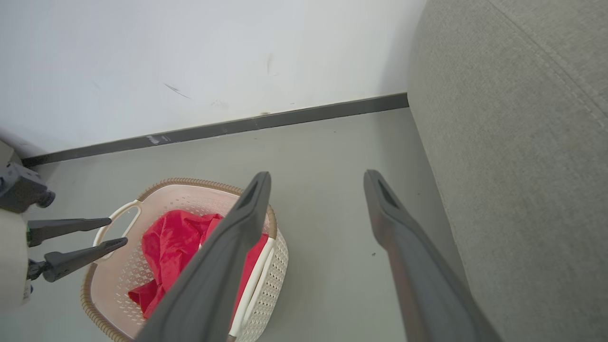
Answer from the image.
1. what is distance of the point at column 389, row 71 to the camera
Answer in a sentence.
From where the picture was taken, the point at column 389, row 71 is about 50.9 centimeters away.
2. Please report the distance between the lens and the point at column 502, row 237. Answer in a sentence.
From the viewpoint of this photo, the point at column 502, row 237 is 18.7 centimeters away.
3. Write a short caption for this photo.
Robot grippers near a basket holding red fabric
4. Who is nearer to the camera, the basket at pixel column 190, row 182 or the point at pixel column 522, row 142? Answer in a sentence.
Comparing the basket at pixel column 190, row 182 with the point at pixel column 522, row 142, the nearer to the camera is the point at pixel column 522, row 142.
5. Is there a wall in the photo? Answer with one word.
Yes
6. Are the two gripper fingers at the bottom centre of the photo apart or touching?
The two fingers are apart, with a gap between them.
